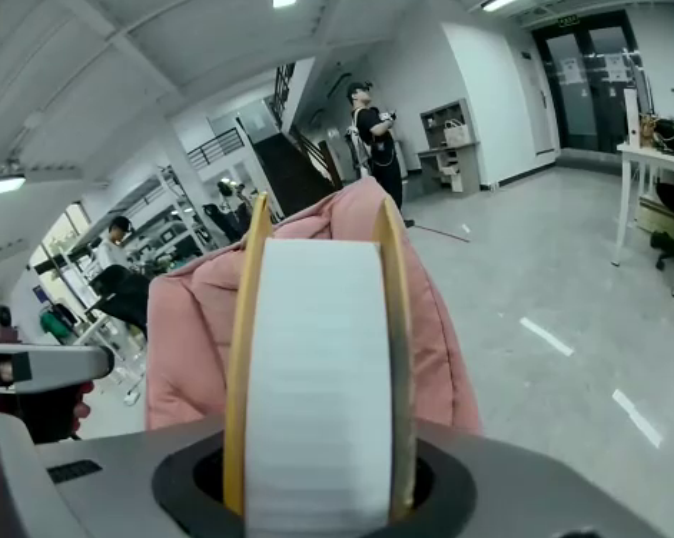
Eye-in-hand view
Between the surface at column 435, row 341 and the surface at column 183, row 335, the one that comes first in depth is the surface at column 435, row 341.
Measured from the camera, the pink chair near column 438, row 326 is 26.4 cm away.
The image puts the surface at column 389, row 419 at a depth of 6.7 cm.
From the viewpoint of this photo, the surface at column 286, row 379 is 6.9 cm away.
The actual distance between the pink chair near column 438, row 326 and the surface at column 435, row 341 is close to 1.9 cm.
